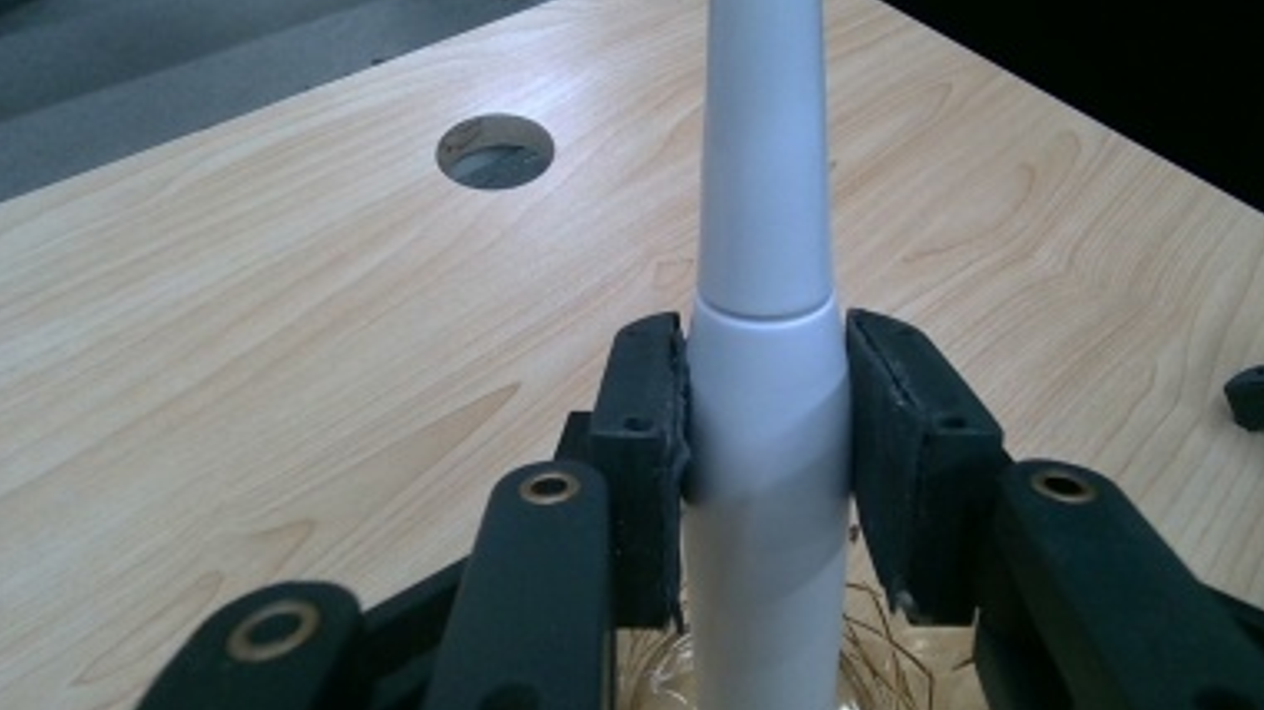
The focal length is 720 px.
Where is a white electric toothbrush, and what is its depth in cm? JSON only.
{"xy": [764, 489], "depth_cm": 9.4}
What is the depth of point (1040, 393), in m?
0.257
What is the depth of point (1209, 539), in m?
0.230
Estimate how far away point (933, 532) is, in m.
0.077
